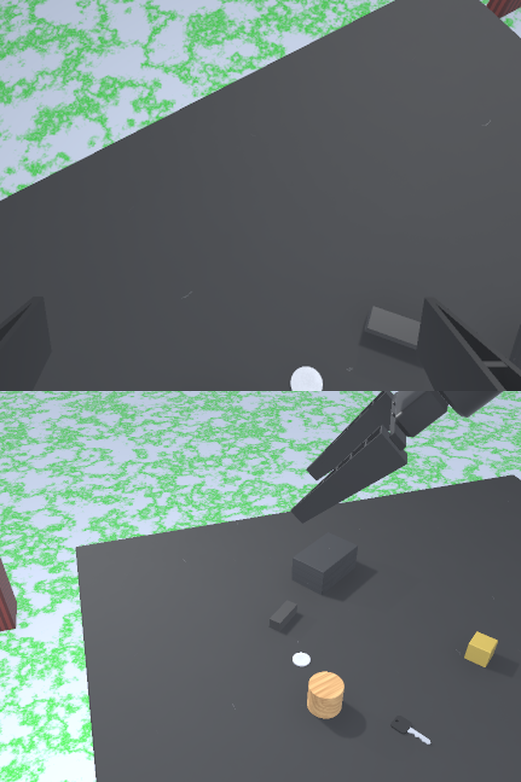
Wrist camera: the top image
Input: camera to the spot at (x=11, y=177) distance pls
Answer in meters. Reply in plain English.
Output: The depth of the spot at (x=11, y=177) is 1.447 m.
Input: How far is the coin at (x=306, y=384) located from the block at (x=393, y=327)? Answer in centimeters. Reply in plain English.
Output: distance from the coin at (x=306, y=384) to the block at (x=393, y=327) is roughly 8.0 cm
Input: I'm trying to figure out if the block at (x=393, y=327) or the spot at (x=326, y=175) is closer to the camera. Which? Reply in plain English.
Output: Of the two, the block at (x=393, y=327) and the spot at (x=326, y=175), the one nearest the camera is the block at (x=393, y=327).
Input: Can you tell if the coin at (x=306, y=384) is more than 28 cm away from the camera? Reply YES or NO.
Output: YES
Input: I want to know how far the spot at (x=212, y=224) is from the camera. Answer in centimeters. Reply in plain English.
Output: The depth of the spot at (x=212, y=224) is 43.3 cm.
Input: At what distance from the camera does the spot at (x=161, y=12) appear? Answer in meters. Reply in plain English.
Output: Looking through the camera, the spot at (x=161, y=12) is about 1.694 m away.
